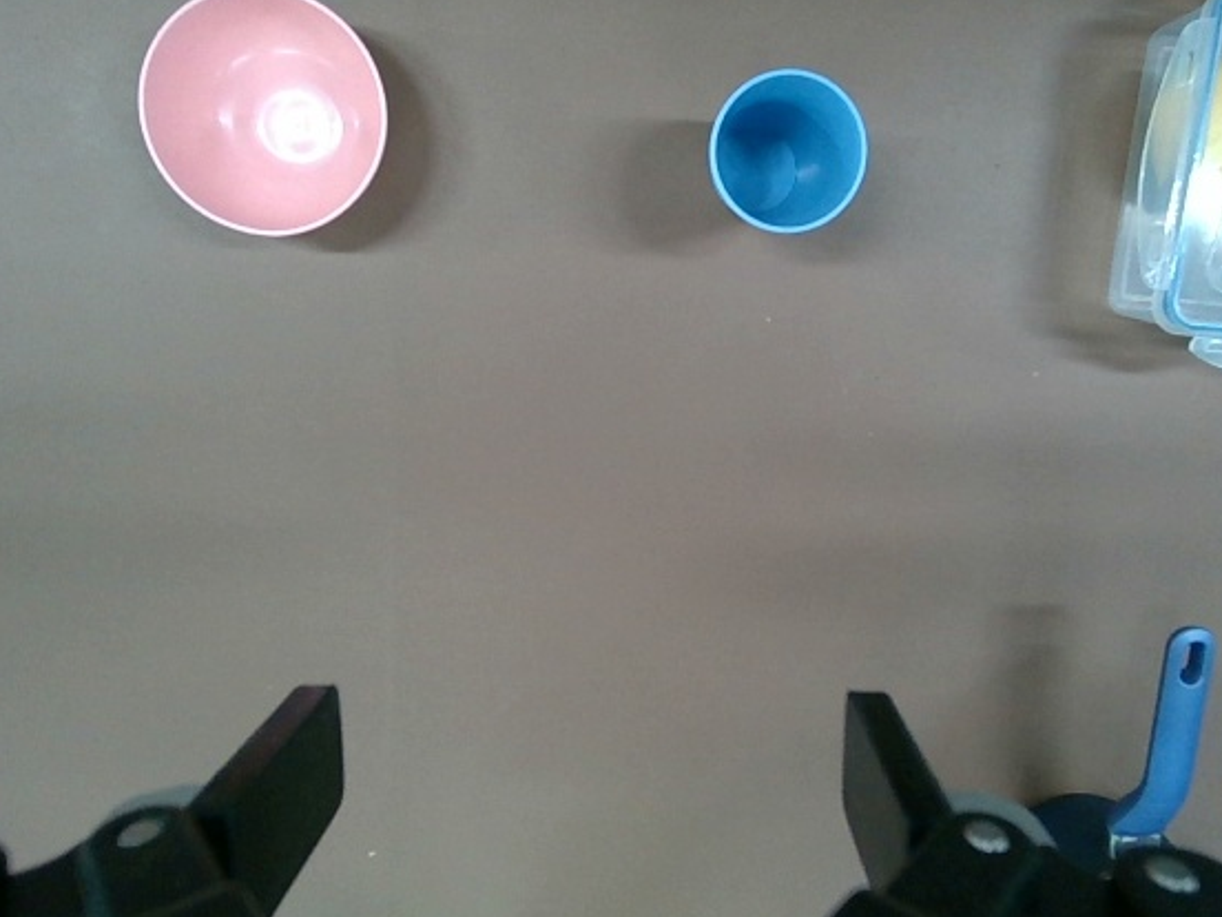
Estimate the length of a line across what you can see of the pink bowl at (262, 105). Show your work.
Physical size ≈ 13.7 cm
Edges: (140, 110), (386, 110)
Apparent size = 386 - 140 = 246 px
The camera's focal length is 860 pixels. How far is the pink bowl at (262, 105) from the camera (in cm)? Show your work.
Distance = focal length × physical size / apparent size = 860 × 13.7 / 246 = 47.9 cm
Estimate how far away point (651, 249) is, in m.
0.556
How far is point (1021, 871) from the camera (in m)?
0.098
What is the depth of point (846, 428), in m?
0.584
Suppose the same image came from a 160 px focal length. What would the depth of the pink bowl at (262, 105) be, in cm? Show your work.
Distance = focal length × physical size / apparent size = 160 × 13.7 / 246 = 8.9 cm
